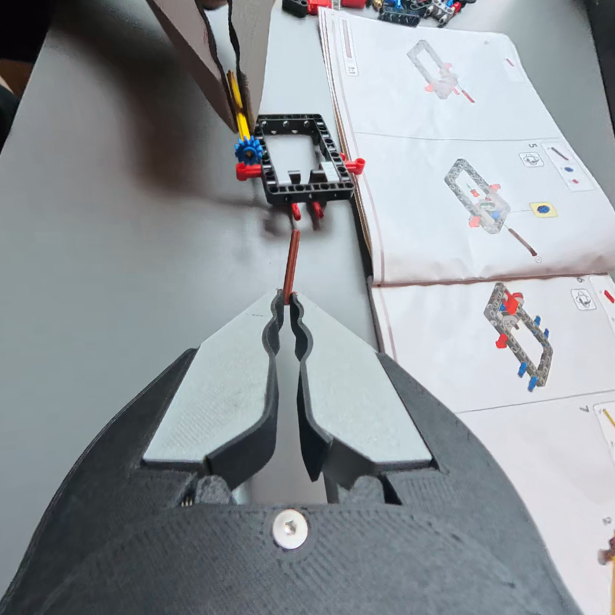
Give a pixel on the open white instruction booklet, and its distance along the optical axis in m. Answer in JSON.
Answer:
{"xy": [472, 140], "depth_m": 0.265}

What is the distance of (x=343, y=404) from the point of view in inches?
3.03

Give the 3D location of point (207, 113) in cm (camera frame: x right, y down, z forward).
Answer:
(-7.5, -14.3, 22.7)

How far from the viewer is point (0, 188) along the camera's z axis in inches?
6.96

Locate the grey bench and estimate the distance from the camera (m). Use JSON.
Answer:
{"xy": [105, 236], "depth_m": 0.180}

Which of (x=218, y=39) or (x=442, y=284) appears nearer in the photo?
(x=442, y=284)

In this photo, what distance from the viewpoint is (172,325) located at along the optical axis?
0.171 m

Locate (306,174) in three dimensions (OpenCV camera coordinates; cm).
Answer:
(-0.2, -9.6, 22.6)

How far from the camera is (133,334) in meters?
0.164

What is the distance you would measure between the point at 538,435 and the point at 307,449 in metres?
0.186

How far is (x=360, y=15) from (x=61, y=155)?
0.951ft

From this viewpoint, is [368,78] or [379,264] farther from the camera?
[368,78]

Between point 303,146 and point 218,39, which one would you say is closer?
point 303,146

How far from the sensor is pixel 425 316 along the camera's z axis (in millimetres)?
201

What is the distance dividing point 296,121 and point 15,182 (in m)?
0.190

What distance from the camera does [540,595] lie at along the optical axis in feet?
0.151

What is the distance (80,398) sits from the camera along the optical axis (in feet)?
0.487

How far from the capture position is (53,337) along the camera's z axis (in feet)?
0.510

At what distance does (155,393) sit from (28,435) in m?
0.125
